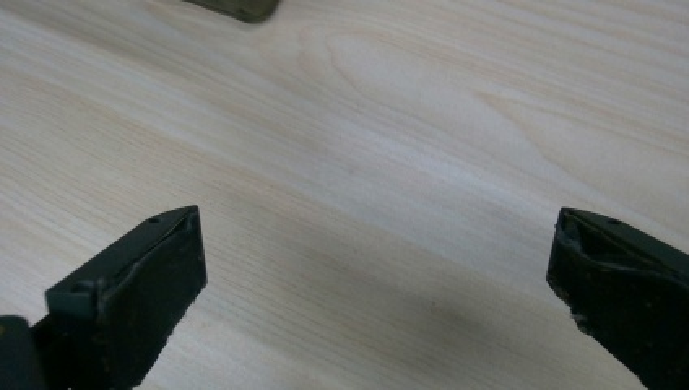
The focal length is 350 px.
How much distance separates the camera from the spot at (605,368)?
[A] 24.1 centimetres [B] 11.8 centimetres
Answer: [B]
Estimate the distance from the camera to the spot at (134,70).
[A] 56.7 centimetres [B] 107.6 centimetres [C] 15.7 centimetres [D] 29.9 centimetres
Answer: [C]
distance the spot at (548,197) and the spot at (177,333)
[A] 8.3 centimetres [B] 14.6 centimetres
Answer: [B]
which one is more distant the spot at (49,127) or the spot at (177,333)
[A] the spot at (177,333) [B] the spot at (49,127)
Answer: [B]
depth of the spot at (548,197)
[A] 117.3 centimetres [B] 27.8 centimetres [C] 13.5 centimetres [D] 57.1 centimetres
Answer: [C]
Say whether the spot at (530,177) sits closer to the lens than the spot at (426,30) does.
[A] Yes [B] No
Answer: [A]
